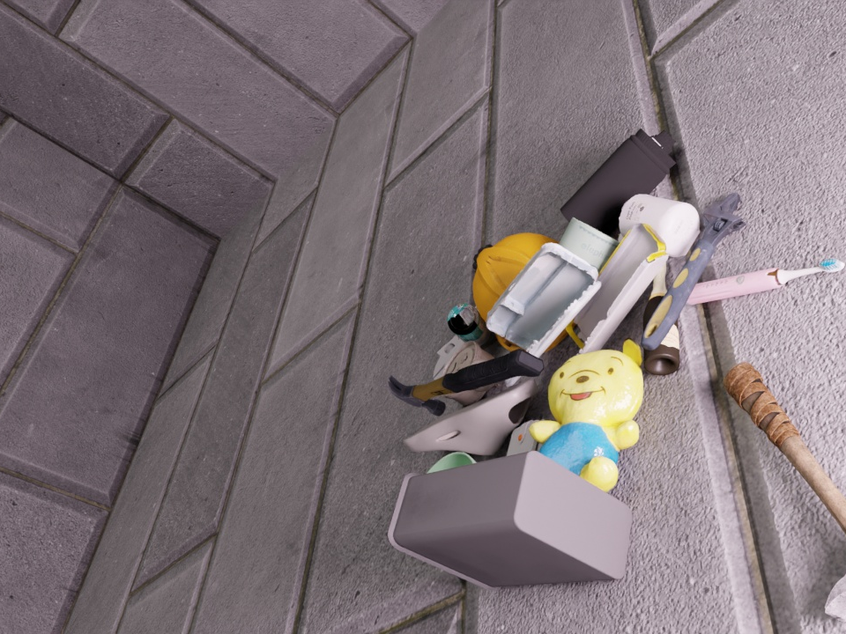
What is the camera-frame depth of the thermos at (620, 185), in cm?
126.7
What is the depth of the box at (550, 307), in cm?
113.3
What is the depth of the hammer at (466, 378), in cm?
118.1
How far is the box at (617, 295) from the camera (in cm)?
111.4
